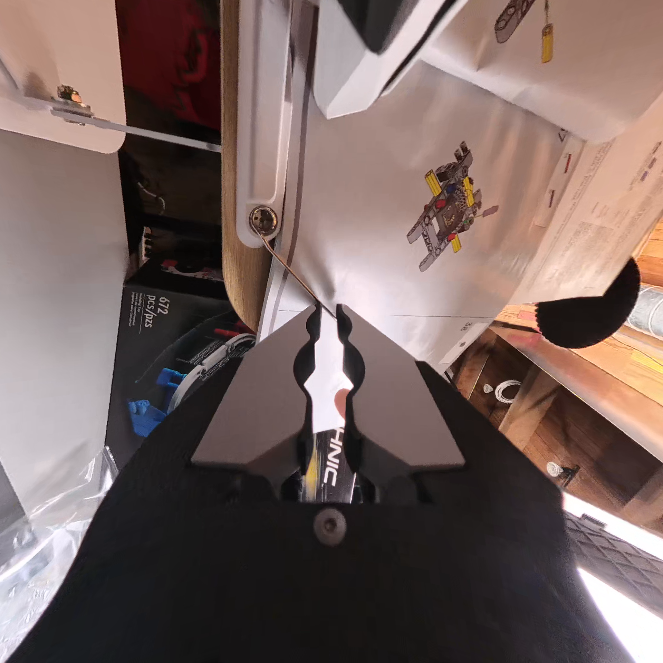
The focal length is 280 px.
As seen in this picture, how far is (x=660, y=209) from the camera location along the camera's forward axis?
0.988 ft

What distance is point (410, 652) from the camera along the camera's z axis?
1.46 inches

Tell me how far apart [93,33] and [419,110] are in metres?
0.243

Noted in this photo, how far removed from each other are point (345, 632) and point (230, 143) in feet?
0.449

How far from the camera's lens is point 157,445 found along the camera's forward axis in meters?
0.067

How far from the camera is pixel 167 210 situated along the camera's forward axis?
0.497 m

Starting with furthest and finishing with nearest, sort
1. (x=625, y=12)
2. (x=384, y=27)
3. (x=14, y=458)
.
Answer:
(x=14, y=458) > (x=625, y=12) > (x=384, y=27)

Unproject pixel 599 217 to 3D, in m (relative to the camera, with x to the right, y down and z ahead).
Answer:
(0.230, -0.098, 0.239)

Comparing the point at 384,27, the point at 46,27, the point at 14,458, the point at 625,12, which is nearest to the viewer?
the point at 384,27

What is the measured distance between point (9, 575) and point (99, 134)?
0.307m

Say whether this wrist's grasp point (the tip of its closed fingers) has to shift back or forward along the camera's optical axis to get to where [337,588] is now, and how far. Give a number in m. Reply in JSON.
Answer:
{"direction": "back", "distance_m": 0.110}

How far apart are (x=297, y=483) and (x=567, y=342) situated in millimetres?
1281

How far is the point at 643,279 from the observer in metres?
2.270

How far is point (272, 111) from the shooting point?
0.306 ft

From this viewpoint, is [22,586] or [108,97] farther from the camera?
[108,97]

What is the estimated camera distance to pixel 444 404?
79 millimetres

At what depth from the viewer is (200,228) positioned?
357 mm

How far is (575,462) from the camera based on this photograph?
8.476 ft

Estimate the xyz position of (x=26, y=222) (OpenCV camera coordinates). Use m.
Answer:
(-0.195, -0.070, 0.178)

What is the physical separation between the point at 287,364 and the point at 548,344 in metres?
2.907

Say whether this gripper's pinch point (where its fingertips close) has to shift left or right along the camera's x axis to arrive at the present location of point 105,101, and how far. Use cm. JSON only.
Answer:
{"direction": "left", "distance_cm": 17.2}

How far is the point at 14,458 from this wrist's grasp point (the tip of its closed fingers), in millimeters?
250

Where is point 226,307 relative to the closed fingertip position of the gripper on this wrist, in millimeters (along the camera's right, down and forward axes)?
(-104, -10, 123)

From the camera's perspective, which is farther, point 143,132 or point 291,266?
point 143,132

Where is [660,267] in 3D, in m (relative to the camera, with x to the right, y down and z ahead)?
(2.567, -0.503, 2.174)

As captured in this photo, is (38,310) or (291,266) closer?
(291,266)

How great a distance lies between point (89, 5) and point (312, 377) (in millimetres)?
291
